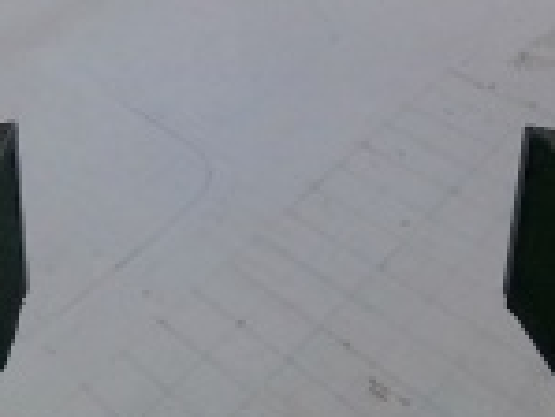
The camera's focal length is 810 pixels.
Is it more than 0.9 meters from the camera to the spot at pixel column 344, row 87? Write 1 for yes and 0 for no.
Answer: 0
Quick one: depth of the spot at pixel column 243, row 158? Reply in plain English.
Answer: The range from the camera to the spot at pixel column 243, row 158 is 0.384 meters.
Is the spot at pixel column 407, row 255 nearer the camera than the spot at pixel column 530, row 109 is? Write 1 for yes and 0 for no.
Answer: 1
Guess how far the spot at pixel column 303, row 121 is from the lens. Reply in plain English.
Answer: The spot at pixel column 303, row 121 has a depth from the camera of 0.405 meters.
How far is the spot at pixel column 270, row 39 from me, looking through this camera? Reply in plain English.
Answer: The spot at pixel column 270, row 39 has a depth from the camera of 0.455 meters.
